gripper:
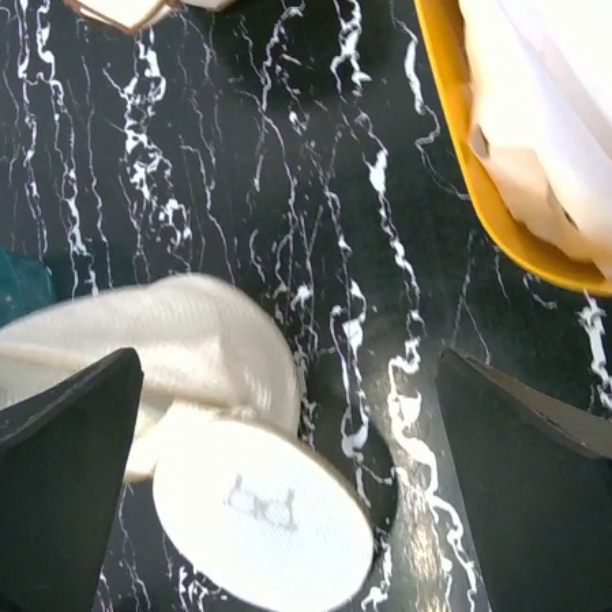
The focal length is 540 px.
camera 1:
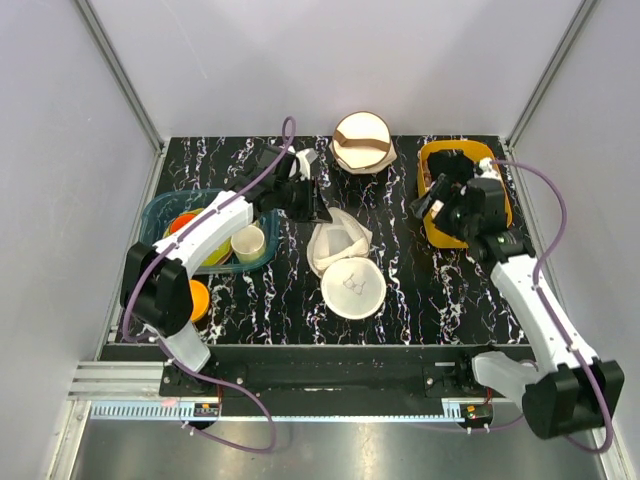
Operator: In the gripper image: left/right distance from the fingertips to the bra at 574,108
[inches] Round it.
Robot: right 5 inches
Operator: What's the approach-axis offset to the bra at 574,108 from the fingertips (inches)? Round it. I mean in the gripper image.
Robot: 4 inches
